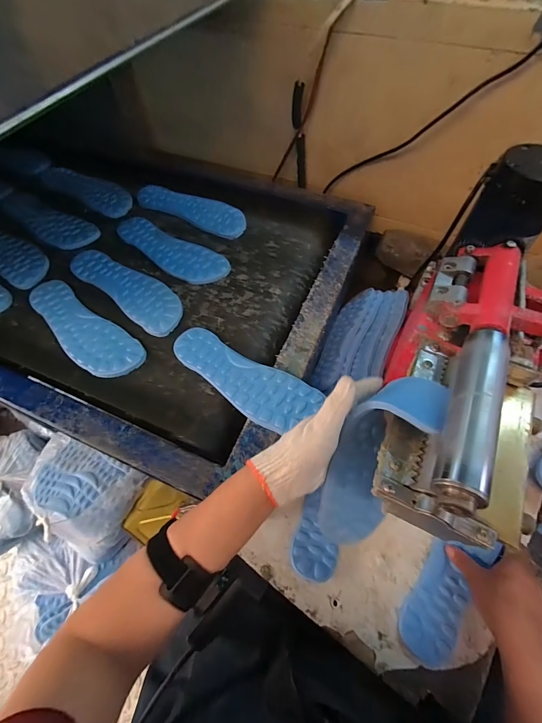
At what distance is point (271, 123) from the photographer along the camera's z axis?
1.952 ft

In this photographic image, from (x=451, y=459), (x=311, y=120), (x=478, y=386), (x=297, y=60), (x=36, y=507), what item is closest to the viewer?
(x=451, y=459)

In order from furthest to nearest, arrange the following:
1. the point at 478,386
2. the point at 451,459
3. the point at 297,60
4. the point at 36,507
the point at 36,507
the point at 297,60
the point at 478,386
the point at 451,459

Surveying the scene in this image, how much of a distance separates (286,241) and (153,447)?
41.8cm

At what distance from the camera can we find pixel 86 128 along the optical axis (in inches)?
26.00

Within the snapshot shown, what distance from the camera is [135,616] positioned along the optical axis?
26.4 centimetres

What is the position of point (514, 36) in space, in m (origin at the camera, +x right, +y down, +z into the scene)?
(0.302, -0.404, 0.407)

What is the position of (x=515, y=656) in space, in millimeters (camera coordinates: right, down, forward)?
(238, 287, 320)

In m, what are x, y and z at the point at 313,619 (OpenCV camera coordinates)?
(0.052, 0.322, 0.410)

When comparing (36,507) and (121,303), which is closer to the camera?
(121,303)

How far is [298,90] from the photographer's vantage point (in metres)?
0.533

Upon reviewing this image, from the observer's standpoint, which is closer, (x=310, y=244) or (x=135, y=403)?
(x=135, y=403)

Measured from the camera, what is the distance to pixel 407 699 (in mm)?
369

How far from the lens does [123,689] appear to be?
10.63 inches

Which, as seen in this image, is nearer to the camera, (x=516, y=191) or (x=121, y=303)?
(x=516, y=191)

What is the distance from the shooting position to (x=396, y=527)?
18.14 inches

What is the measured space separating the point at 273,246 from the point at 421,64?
12.68 inches

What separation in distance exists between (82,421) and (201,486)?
7.19 inches

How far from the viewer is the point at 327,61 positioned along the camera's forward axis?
50.0 centimetres

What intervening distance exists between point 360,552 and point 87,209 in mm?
779

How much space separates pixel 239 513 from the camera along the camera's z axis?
0.298 m

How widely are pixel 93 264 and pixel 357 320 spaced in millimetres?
474

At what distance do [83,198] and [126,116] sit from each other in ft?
0.629
